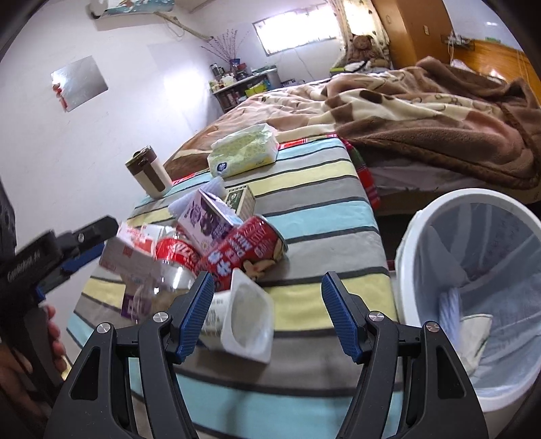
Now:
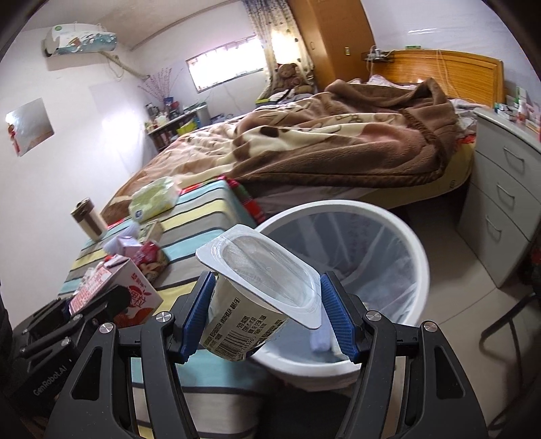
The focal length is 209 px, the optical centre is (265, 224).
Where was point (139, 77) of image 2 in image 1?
[201, 37]
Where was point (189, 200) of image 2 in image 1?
[296, 157]
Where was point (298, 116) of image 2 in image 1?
[394, 87]
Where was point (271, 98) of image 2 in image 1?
[346, 68]
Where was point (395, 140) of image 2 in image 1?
[500, 135]
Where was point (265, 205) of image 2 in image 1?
[377, 177]
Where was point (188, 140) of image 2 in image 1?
[263, 99]
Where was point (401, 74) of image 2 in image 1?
[482, 64]
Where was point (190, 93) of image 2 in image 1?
[258, 56]
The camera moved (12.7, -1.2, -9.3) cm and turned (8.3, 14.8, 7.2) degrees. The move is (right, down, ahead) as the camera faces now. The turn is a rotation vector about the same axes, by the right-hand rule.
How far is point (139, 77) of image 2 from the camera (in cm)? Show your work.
Match in image 1: (201, 37)
Lens distortion: too large to triangulate
Estimated depth ≈ 185.5 cm
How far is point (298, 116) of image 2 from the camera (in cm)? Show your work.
Match in image 1: (394, 87)
Lens distortion: too large to triangulate
Estimated depth ≈ 84.7 cm
